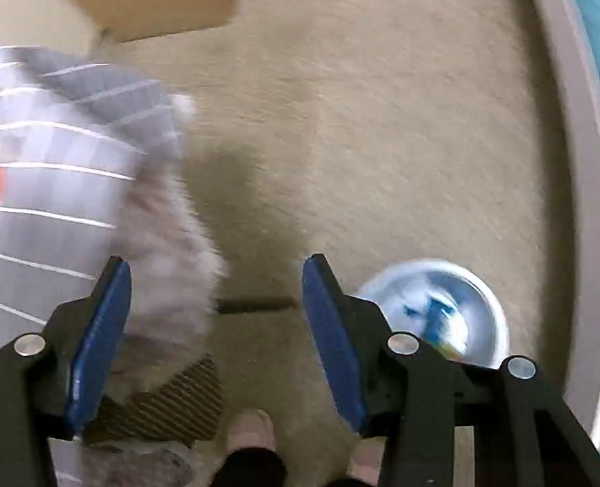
**Question:** Give me the depth of the point at (121, 41). Roughly is fine. Say it as you would aloud.
**Answer:** one hundred nineteen centimetres

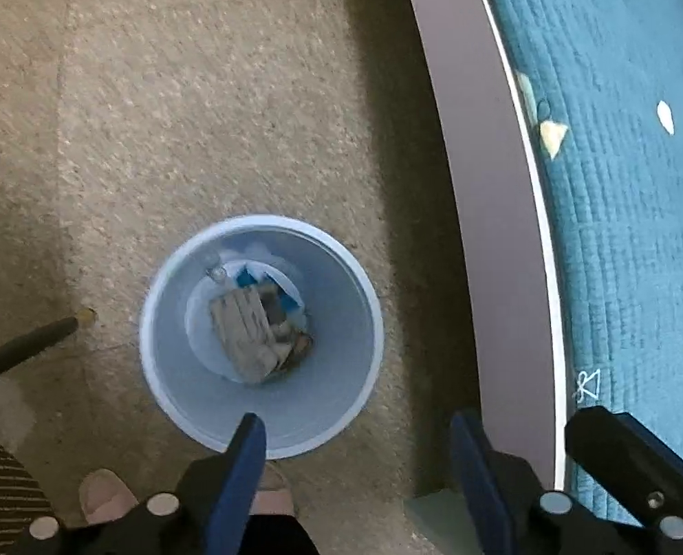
**Question:** Give me the depth of the point at (646, 301). Roughly is fine. Say it as you would aloud.
**Answer:** thirty-four centimetres

